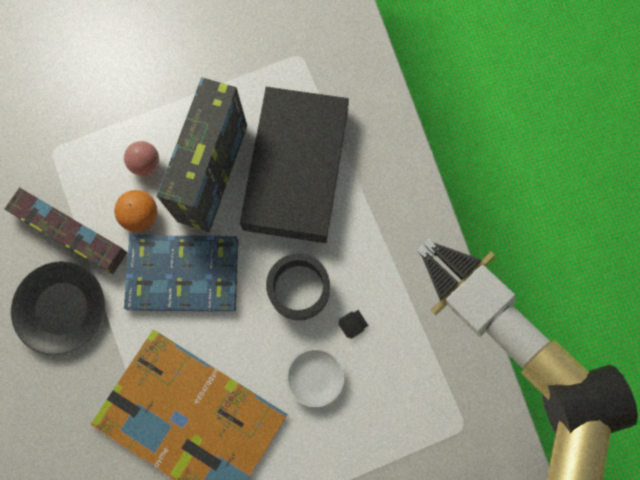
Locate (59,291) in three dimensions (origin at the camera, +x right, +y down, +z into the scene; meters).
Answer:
(-0.410, 0.081, 1.158)

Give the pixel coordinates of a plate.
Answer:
[57, 308]

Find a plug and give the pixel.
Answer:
[353,324]

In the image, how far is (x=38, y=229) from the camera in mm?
1146

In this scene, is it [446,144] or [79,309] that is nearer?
[79,309]

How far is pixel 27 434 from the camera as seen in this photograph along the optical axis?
1114 millimetres

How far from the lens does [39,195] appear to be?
47.24 inches

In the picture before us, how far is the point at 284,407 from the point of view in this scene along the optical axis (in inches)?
44.00

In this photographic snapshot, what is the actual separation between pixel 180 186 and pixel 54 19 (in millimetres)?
462

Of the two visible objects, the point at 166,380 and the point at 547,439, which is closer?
the point at 166,380

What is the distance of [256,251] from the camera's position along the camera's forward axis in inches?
46.18

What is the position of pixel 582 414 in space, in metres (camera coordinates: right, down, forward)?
(0.264, 0.175, 0.739)

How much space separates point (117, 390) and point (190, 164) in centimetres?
36.3

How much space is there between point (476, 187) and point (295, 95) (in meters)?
0.875

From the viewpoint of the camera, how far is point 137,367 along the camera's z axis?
1.122m

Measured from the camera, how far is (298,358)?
111.8 centimetres

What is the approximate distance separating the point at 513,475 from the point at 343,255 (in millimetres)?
417

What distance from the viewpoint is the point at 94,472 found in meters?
1.101

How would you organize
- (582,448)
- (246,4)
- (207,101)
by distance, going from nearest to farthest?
(582,448)
(207,101)
(246,4)
